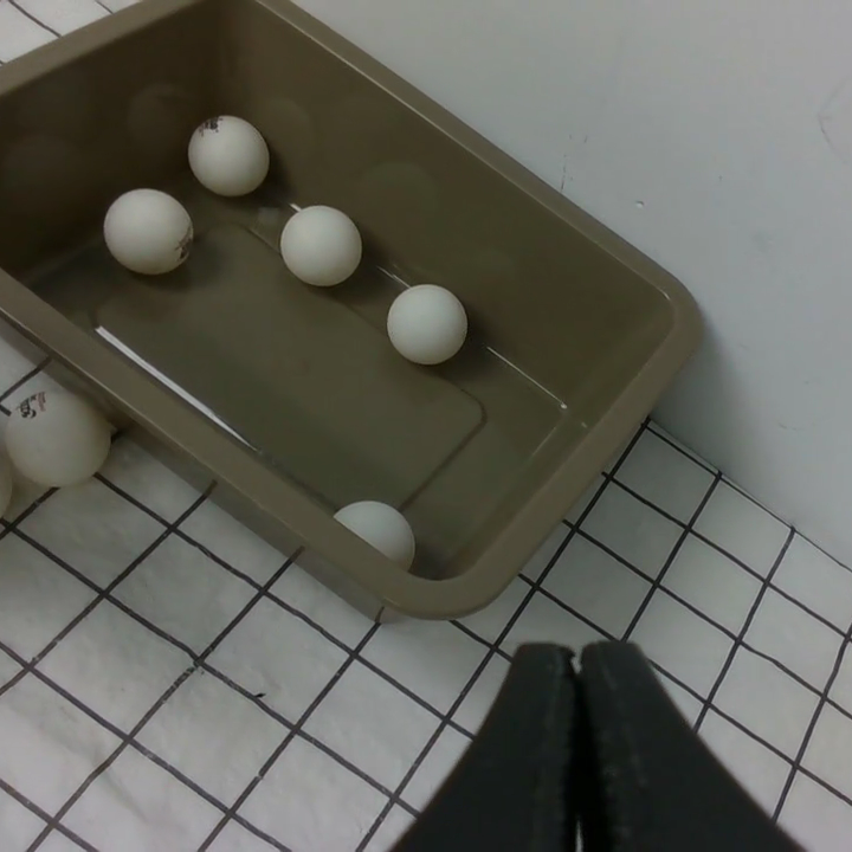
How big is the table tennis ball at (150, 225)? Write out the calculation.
Real size: about 4.0 cm
Edge pixels: (135, 271), (161, 192)
Size in the image = sqrt((161 - 135)^2 + (271 - 192)^2) = 83 px
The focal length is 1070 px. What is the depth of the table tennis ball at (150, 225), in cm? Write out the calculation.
Distance from the camera = focal length * real size / size in the image = 1070 * 4.0 / 83 = 51.6 cm
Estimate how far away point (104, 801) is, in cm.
39.3
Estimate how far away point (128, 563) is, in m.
0.446
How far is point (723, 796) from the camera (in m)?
0.083
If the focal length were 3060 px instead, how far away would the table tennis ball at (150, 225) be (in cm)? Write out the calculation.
Distance from the camera = focal length * real size / size in the image = 3060 * 4.0 / 83 = 147.5 cm
